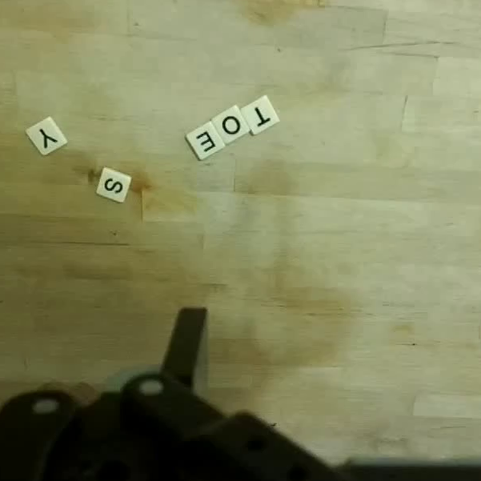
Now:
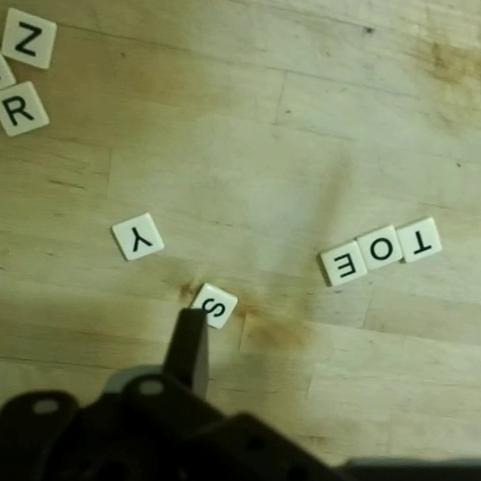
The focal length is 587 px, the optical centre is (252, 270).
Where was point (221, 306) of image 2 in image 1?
[119, 184]
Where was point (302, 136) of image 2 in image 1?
[151, 42]
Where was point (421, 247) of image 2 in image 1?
[262, 120]
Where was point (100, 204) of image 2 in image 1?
[14, 114]
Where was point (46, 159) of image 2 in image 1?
out of view
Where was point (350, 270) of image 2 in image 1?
[211, 144]
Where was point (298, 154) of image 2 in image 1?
[152, 56]
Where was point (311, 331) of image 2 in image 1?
[195, 198]
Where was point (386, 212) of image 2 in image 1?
[230, 95]
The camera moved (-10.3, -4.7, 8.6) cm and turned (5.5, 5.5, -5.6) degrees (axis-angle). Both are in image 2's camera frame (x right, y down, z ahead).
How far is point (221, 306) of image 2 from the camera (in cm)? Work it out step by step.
Match in image 1: (119, 184)
Lens distortion: small
Corrected for the turn = (119, 184) rotated by (-5.5, -5.5, 5.6) degrees = (67, 224)
Disparity in x = 67 − 221 = -154 px
Pixels from centre = 67 − 252 = -185 px
Depth = (focal length × move right − pixels from centre × move ahead) ÷ disparity = (587 × (-10.3) − (-185) × 8.6) ÷ (-154) = (-6046.1 − (-1591)) ÷ (-154) = -4455.1 ÷ (-154) = 28.9 cm
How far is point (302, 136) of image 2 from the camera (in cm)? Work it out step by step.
Match in image 1: (151, 42)
Lens distortion: small
Corrected for the turn = (151, 42) rotated by (-5.5, -5.5, 5.6) degrees = (116, 90)
Disparity in x = 116 − 302 = -186 px
Pixels from centre = 116 − 252 = -136 px
Depth = (focal length × move right − pixels from centre × move ahead) ÷ disparity = (587 × (-10.3) − (-136) × 8.6) ÷ (-186) = (-6046.1 − (-1169.6)) ÷ (-186) = -4876.5 ÷ (-186) = 26.2 cm
